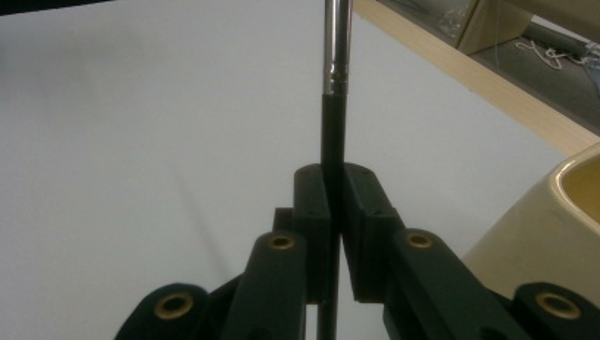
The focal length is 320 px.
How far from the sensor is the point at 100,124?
11.70 inches

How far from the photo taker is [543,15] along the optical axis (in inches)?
48.66

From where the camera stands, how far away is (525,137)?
31.2cm

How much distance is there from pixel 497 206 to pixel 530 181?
4.8 cm

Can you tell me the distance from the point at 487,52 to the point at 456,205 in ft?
5.707

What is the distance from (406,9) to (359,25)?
1.724 m

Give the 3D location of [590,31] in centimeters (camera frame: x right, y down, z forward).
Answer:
(105.2, -50.1, 114.4)

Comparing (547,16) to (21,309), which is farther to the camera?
(547,16)

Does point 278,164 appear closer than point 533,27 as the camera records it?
Yes

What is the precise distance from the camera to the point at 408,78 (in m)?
0.364

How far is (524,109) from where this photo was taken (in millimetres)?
371

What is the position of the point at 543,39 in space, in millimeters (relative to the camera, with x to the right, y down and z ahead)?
(1308, -704, 1692)

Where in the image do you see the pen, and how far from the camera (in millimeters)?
(337, 53), 77 millimeters

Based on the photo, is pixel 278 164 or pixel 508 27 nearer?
pixel 278 164

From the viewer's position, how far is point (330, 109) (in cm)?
8.1

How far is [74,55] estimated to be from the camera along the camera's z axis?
1.185 feet

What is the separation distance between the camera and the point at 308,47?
1.298 ft

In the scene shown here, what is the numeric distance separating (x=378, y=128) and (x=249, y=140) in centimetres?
12.4
